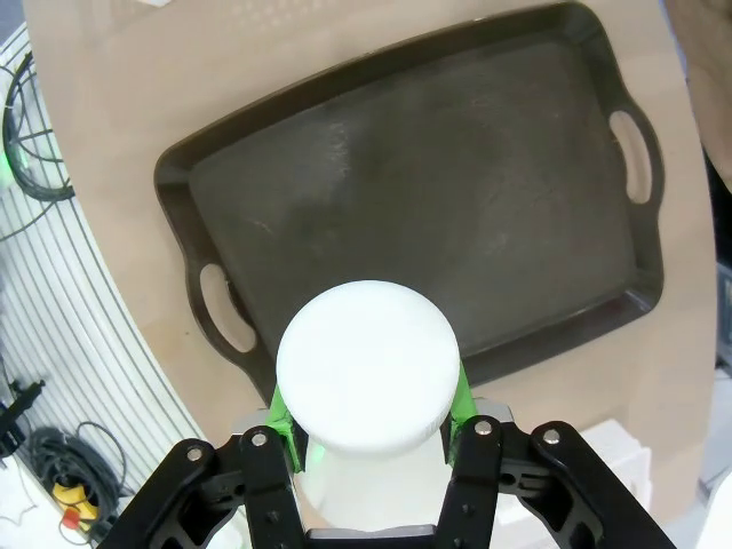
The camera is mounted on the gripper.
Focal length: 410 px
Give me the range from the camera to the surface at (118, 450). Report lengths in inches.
About 24.3 in from the camera.

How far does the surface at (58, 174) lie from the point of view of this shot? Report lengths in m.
It's roughly 0.455 m from the lens.

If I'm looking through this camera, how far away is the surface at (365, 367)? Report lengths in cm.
It's 10.9 cm away.

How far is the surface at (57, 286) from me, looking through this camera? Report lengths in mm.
512 mm.

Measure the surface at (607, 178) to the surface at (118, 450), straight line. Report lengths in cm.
Approximately 82.5 cm.

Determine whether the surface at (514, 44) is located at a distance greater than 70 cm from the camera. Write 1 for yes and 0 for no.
0

